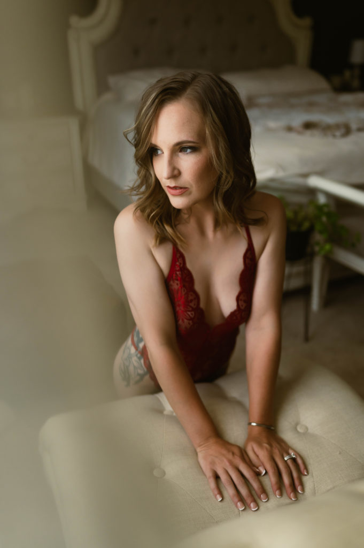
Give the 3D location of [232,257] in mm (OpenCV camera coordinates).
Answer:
(79, -25, 650)

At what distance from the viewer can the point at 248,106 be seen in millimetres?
2043

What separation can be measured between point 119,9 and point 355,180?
56.4 inches

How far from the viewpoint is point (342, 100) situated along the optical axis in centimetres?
229

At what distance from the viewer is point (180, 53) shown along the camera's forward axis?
2.41 metres

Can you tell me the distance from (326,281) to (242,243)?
101cm

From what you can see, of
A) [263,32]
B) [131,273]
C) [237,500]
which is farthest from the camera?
[263,32]

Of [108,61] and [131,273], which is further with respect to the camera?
[108,61]

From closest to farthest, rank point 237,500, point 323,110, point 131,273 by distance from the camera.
1. point 237,500
2. point 131,273
3. point 323,110

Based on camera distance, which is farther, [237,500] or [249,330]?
[249,330]

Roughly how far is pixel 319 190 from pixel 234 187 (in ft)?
2.72

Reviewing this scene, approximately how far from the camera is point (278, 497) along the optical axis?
18.8 inches

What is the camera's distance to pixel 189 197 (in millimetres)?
493

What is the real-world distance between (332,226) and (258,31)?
1.87m

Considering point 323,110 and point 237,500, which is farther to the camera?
point 323,110

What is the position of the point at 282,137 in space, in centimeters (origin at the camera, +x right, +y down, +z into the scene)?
(38, -51, 157)

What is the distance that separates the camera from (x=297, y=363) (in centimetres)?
71

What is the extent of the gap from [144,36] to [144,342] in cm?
205

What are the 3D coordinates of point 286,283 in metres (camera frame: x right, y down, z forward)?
(0.38, 0.03, 1.50)

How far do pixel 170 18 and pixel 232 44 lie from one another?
1.59 ft

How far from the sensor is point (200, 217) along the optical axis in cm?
64

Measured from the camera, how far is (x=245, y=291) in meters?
0.66

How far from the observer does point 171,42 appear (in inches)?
92.4
